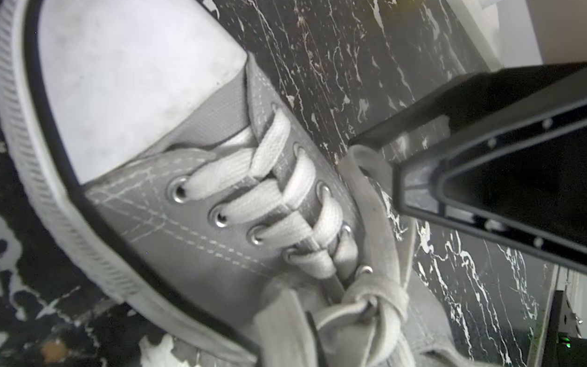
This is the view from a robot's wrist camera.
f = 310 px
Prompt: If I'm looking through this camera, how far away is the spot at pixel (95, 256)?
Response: 8.9 cm.

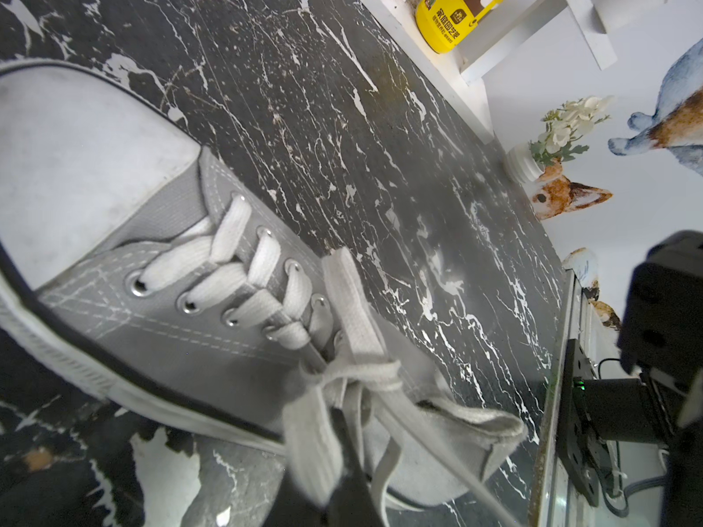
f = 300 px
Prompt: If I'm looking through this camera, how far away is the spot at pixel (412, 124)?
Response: 33.4 cm.

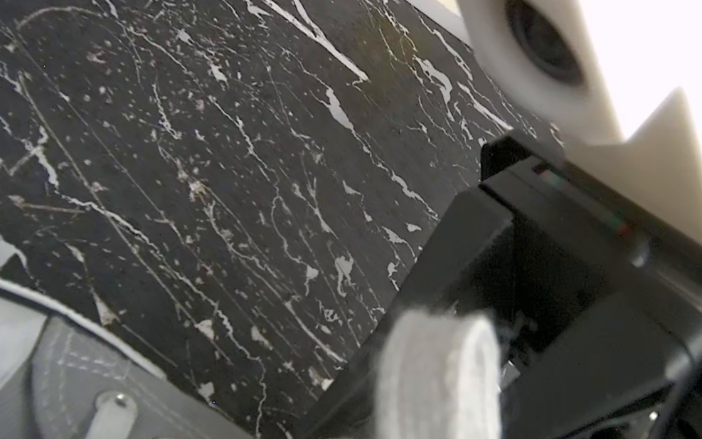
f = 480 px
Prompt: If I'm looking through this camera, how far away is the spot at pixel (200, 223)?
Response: 20.8 cm.

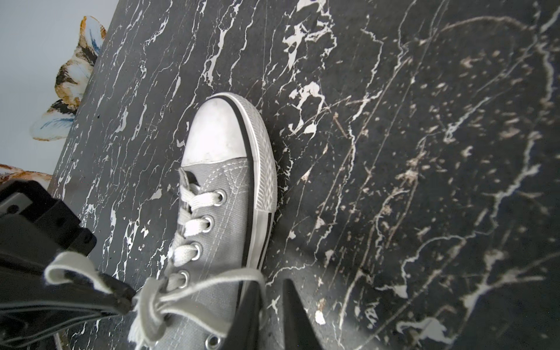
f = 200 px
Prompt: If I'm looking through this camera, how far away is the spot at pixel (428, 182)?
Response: 10.8 cm.

